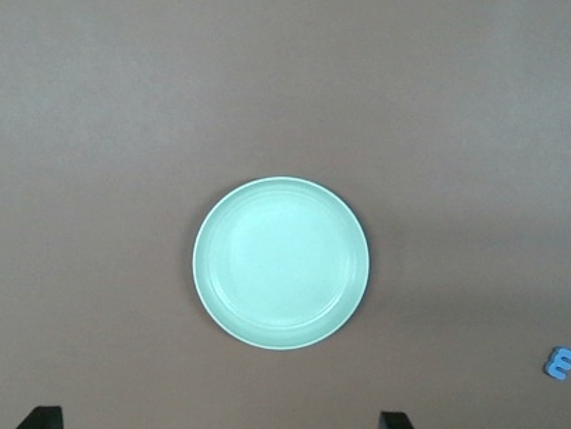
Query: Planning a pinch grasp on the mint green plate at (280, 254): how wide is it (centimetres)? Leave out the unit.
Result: 19.9
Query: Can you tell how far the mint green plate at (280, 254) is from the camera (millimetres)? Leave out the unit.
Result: 626
